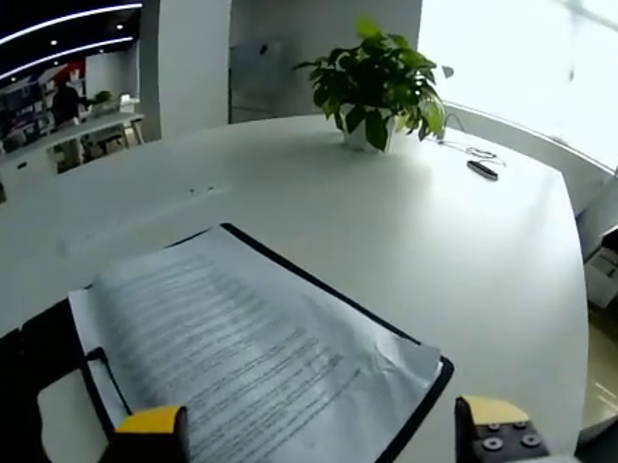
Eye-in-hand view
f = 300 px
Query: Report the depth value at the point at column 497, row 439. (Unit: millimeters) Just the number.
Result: 58
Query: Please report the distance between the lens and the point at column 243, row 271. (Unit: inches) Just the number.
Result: 11.4
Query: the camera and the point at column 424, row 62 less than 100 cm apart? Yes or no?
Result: Yes.
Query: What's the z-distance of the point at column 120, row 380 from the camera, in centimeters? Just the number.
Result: 16.3
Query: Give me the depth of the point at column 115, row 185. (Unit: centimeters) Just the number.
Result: 53.2
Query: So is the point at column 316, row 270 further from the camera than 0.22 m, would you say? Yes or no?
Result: Yes.
